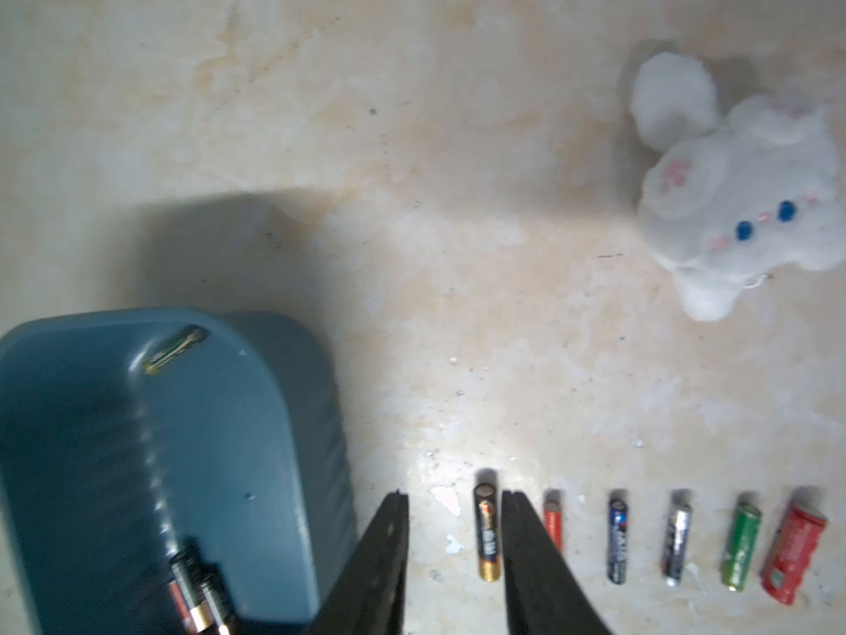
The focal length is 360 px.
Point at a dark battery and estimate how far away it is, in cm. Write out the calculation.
Pixel: (616, 506)
Edge pixels: (616, 584), (618, 498)
Size in pixels = √((618 − 616)² + (584 − 498)²) = 86 px
Actual size ≈ 4.5 cm
Depth = focal length × actual size ÷ size in pixels = 360 × 4.5 ÷ 86 = 18.8 cm
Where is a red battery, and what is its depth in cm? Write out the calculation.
Pixel: (803, 525)
Edge pixels: (773, 597), (811, 508)
Size in pixels = √((811 − 773)² + (597 − 508)²) = 97 px
Actual size ≈ 4.8 cm
Depth = focal length × actual size ÷ size in pixels = 360 × 4.8 ÷ 97 = 17.8 cm
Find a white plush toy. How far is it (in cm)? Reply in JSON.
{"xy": [740, 208], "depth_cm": 13.8}
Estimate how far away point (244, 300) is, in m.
0.215
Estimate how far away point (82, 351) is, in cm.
18.4
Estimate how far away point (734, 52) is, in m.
0.165
